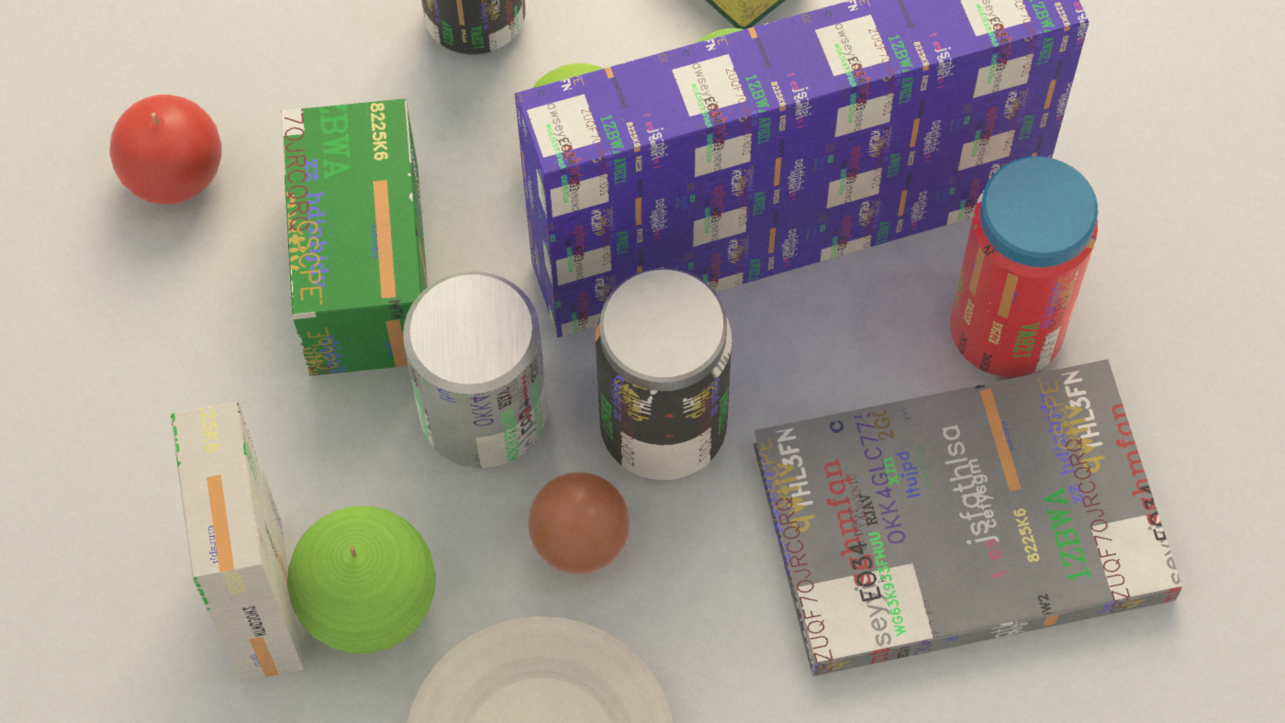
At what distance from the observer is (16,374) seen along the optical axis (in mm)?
1497

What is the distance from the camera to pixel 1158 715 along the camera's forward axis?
140.4cm

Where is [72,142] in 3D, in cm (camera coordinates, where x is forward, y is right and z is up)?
(156.4, -34.8, 13.4)

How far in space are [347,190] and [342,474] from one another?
0.534 ft

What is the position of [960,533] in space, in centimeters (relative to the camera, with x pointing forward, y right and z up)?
(142.9, 17.7, -9.6)

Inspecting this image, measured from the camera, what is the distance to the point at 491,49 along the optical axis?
158.1 cm

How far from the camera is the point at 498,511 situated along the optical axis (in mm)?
1458

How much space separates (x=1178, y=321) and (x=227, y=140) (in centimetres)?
58.2

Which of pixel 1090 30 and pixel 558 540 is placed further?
pixel 1090 30

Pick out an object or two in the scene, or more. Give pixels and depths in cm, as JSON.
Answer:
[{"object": "jar", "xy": [663, 373], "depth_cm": 134.7}]

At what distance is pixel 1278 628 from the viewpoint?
1425 millimetres

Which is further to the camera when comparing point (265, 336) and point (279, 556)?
point (265, 336)

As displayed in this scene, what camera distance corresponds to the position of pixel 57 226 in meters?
1.54

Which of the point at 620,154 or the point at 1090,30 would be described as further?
the point at 1090,30

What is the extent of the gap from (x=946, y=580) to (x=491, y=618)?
0.25 meters

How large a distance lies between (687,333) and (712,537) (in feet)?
0.49

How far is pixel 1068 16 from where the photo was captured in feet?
4.49

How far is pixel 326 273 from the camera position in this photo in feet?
4.70
